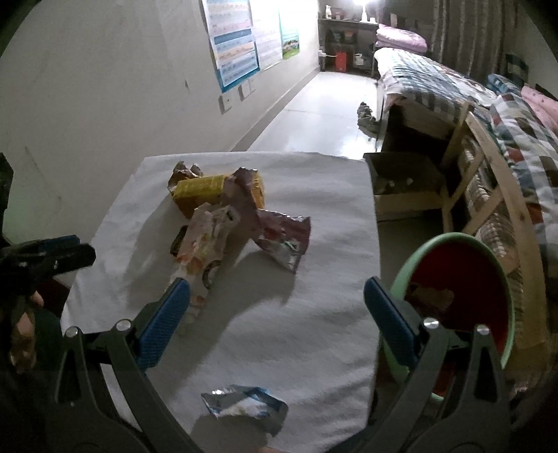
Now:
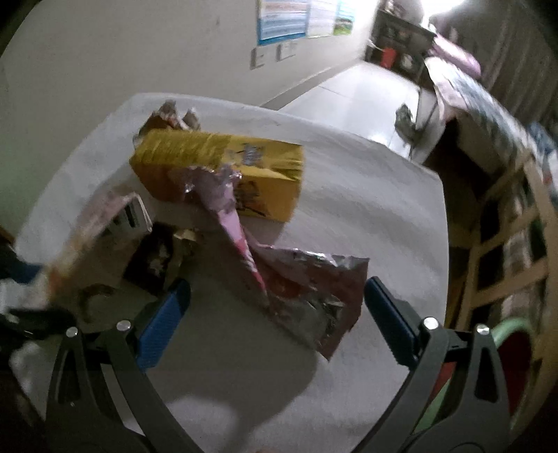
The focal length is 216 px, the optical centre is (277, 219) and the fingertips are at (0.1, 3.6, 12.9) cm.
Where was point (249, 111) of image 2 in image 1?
[229, 156]
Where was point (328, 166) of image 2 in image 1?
[282, 177]
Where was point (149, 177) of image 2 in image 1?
[186, 204]
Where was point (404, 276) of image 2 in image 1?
[335, 224]
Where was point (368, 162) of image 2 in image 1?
[307, 167]
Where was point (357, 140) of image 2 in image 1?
[299, 155]
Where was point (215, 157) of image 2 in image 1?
[218, 187]
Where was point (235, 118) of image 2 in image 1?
[222, 163]
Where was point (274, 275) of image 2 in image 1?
[265, 226]
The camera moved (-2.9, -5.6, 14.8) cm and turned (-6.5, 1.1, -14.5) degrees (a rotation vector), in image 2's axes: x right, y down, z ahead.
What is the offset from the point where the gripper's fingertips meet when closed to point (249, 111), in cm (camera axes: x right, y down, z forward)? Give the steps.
Match in image 1: (229, 156)
Lens distortion: small
Without the rotation = (229, 156) rotated by (6.5, -1.1, 14.5) degrees = (244, 117)
Disparity in y = 117 − 111 = 6 px, too small to triangulate
Estimated depth ≈ 25.7 cm
Right of the camera ≈ -3.7 cm
Down from the camera ≈ -14.2 cm
Offset = (right, down, depth) − fingertips = (-3.7, -14.2, 25.7) − (0.1, 3.6, 12.9) = (-3.8, -17.8, 12.8) cm
Would closing now pinch that exact spot? no
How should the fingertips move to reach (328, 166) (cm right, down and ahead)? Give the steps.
Match in image 1: (282, 177)
Lens distortion: too large to triangulate
Estimated depth ≈ 21.6 cm
Right of the camera ≈ 5.4 cm
Down from the camera ≈ -5.5 cm
Offset = (right, down, depth) − fingertips = (5.4, -5.5, 21.6) − (0.1, 3.6, 12.9) = (5.3, -9.1, 8.7) cm
Would closing now pinch that exact spot? no
